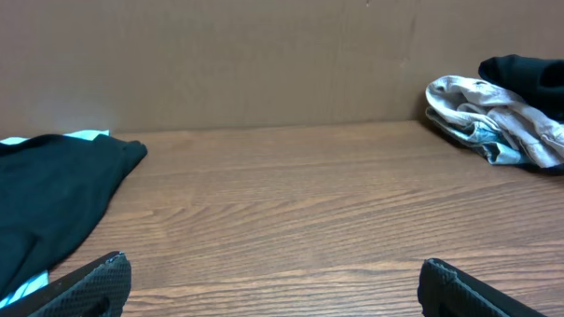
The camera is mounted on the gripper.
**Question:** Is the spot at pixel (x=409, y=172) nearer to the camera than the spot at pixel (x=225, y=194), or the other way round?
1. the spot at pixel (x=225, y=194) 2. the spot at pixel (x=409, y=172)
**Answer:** 1. the spot at pixel (x=225, y=194)

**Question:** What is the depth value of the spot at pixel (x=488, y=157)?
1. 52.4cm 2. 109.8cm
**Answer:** 1. 52.4cm

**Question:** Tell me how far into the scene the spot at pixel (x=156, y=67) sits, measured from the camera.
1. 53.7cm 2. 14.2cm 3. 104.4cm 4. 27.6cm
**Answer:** 1. 53.7cm

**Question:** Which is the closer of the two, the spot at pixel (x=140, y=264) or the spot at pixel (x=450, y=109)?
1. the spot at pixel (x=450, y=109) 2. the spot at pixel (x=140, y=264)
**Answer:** 2. the spot at pixel (x=140, y=264)

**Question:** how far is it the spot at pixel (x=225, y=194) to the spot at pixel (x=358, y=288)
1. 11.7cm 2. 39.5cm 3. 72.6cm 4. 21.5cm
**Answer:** 4. 21.5cm

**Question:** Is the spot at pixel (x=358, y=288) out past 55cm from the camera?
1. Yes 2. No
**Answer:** 2. No

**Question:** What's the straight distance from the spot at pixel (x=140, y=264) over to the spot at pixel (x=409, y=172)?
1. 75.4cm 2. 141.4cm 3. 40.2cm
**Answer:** 3. 40.2cm

